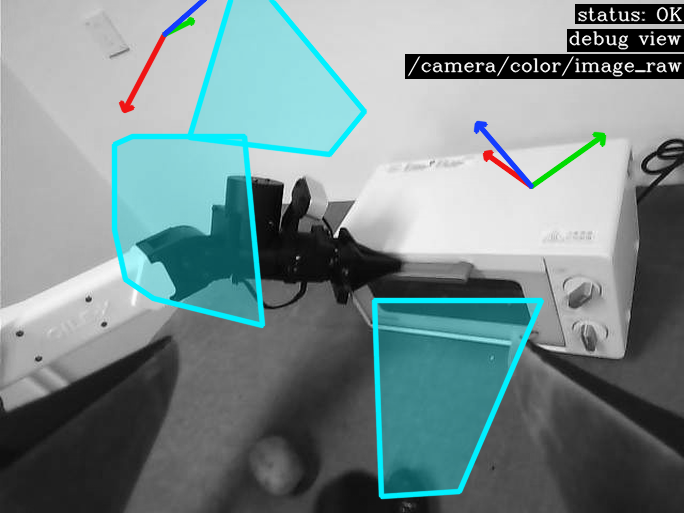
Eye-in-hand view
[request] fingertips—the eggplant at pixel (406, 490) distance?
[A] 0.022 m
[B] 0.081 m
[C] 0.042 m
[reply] [C] 0.042 m
